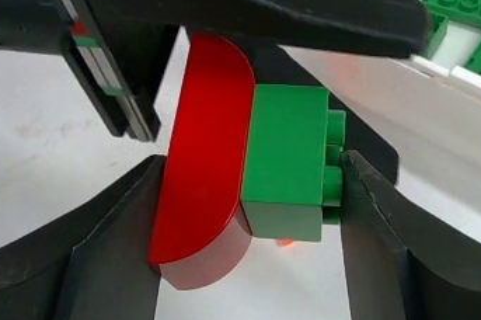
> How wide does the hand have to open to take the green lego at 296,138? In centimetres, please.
2.3 cm
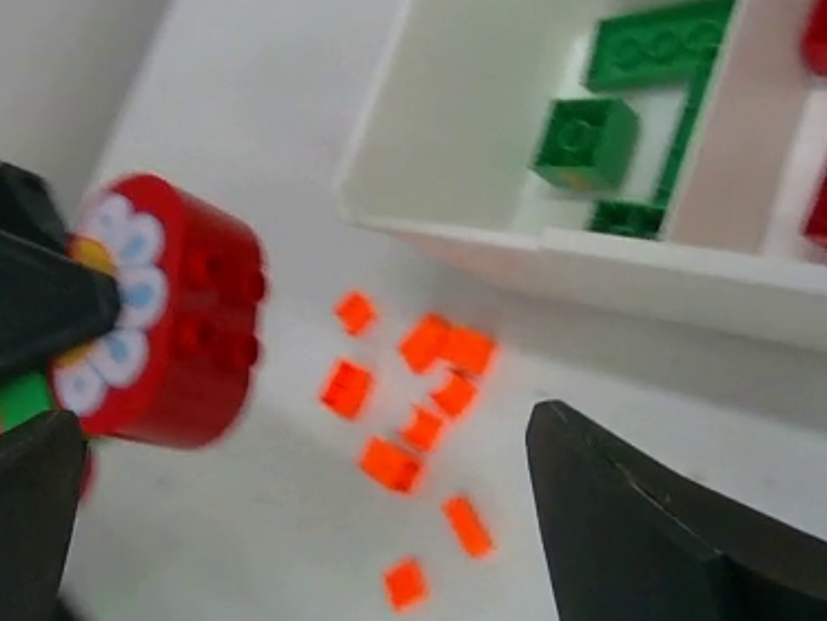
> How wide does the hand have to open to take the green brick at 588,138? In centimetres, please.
3.6 cm
